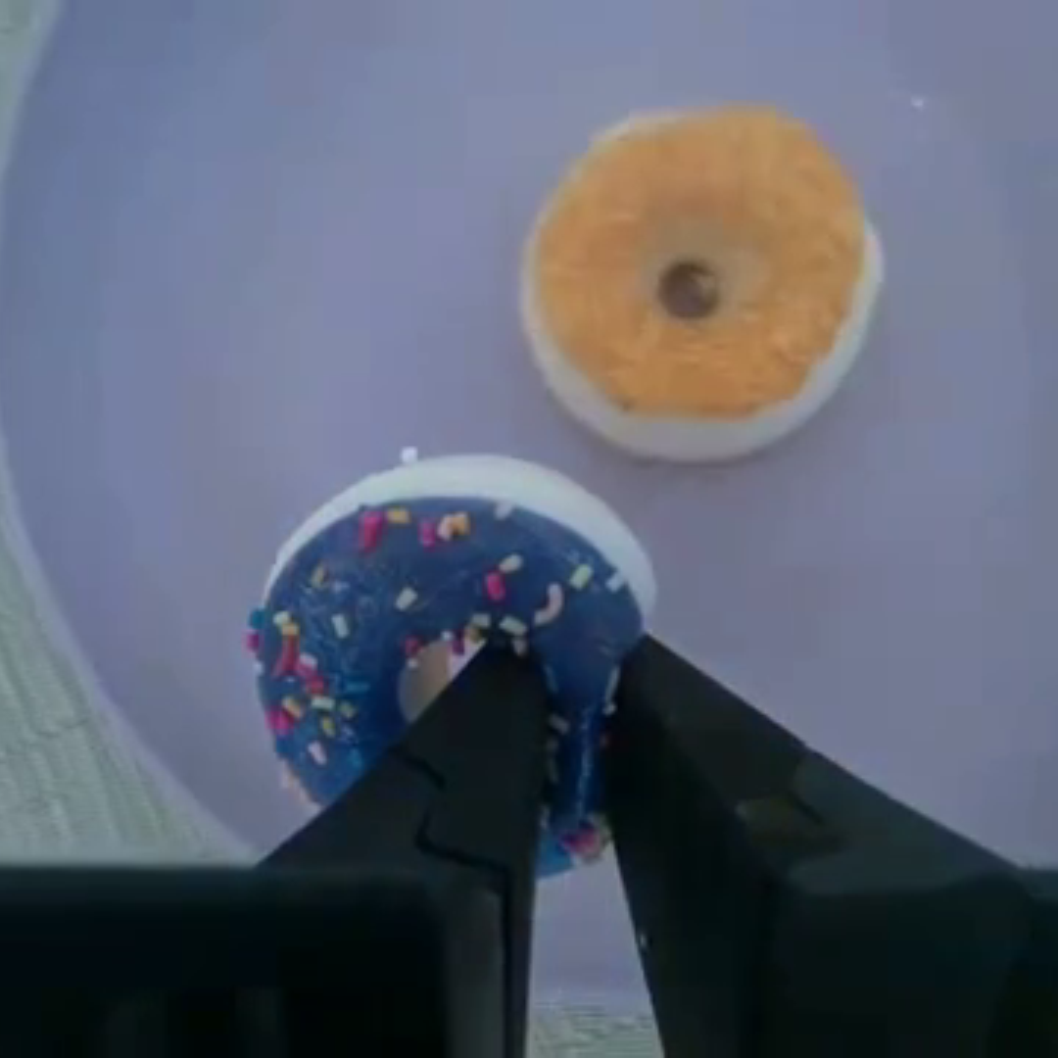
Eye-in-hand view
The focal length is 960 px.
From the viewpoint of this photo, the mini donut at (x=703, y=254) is 5.1 inches away.
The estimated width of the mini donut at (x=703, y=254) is 1.9 inches.
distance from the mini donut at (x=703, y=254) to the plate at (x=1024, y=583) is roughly 2.7 inches
